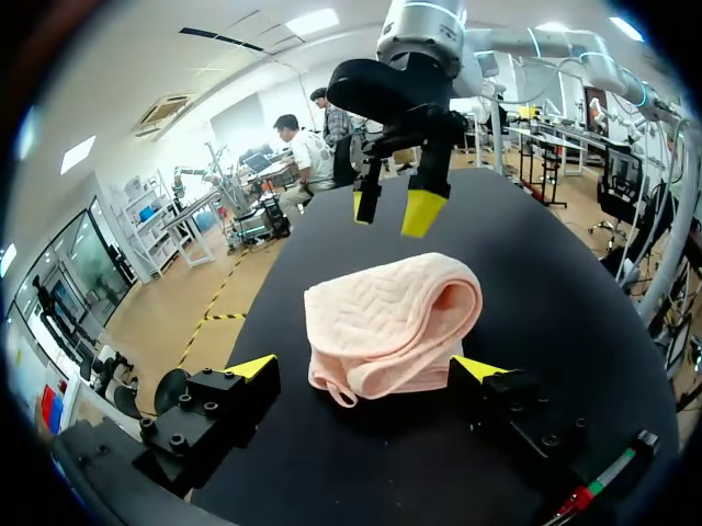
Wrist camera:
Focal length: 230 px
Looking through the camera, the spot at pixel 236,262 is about 8 feet away.
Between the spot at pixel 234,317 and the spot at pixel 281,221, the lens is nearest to the spot at pixel 234,317.
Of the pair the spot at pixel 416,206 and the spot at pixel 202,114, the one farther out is the spot at pixel 202,114.
